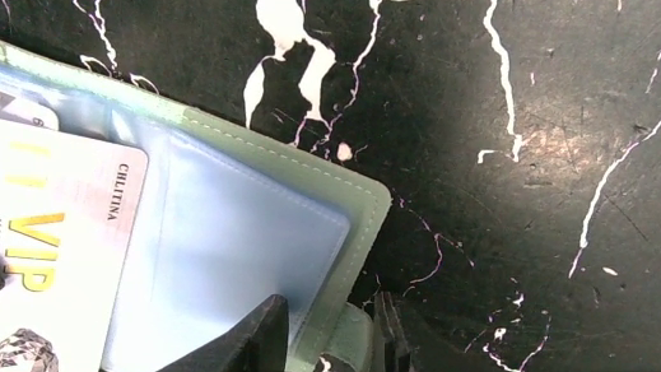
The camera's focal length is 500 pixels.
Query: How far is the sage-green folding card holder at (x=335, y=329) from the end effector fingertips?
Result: 1.0 cm
